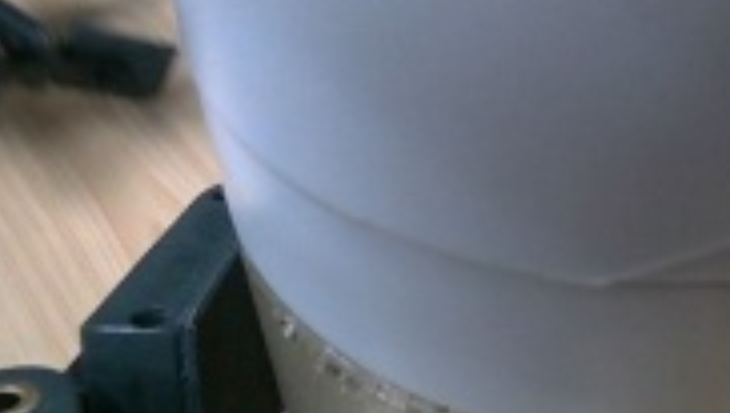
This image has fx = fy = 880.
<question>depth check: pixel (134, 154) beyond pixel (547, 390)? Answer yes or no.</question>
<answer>Yes</answer>
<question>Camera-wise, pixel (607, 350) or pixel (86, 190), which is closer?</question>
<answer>Pixel (607, 350)</answer>
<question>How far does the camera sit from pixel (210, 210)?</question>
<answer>0.090 meters</answer>
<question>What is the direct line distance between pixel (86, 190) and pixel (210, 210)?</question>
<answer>0.264 meters</answer>
